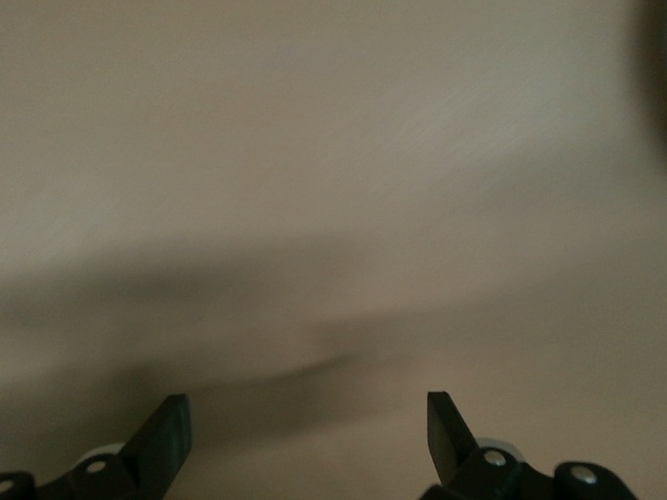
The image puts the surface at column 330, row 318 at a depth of twenty-two centimetres.
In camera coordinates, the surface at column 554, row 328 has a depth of twenty-three centimetres.
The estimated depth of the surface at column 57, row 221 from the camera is twenty-one centimetres.
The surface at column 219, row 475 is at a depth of twenty-three centimetres.
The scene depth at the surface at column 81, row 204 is twenty-one centimetres.
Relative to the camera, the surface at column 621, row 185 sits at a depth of twenty-two centimetres.
